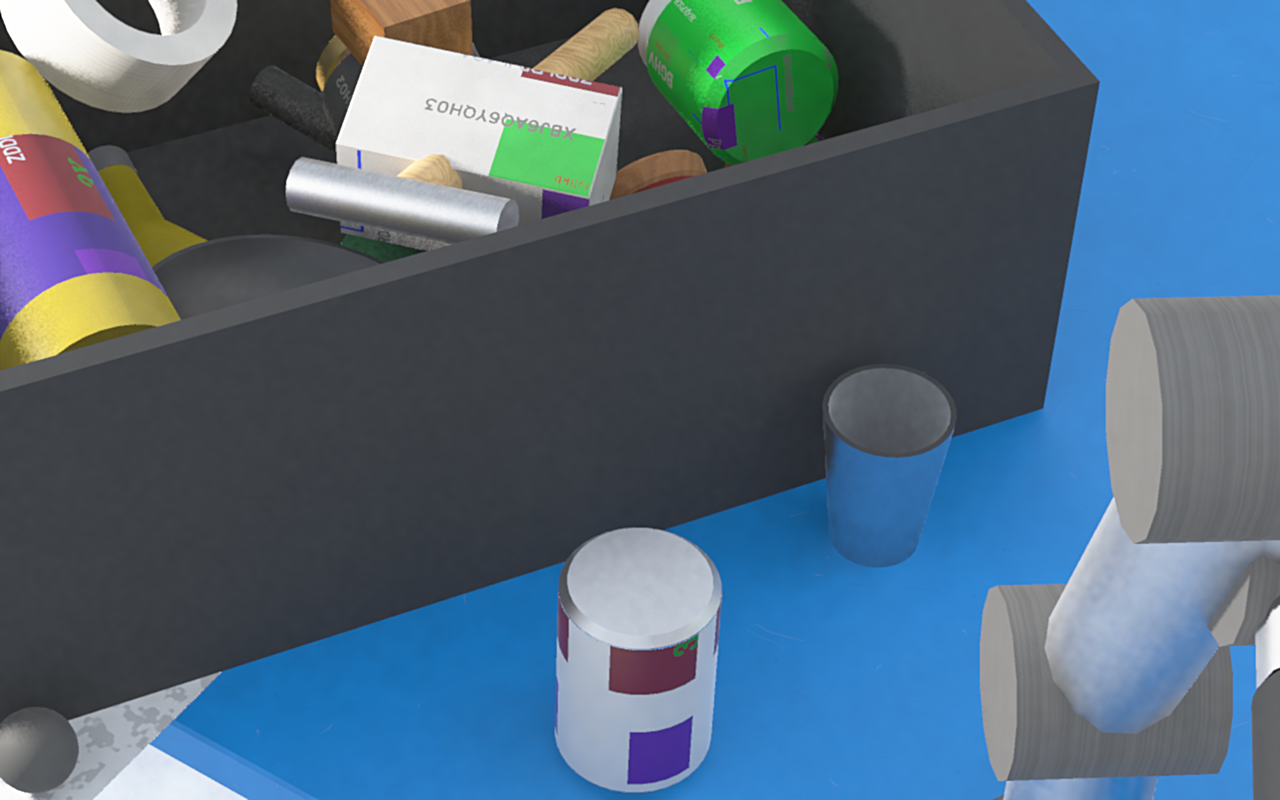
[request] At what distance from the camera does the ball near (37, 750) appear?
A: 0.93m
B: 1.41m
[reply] B
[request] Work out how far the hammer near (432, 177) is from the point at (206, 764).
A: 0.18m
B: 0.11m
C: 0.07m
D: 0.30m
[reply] D
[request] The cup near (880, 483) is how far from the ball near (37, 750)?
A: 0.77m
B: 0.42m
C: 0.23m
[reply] B
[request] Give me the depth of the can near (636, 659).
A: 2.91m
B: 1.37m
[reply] B
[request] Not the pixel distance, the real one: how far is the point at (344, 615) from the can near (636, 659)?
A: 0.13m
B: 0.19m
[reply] B
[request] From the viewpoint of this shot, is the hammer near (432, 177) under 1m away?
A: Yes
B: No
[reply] B
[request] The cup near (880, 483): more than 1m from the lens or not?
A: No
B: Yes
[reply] B
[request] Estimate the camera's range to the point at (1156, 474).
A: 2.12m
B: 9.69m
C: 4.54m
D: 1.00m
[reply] D
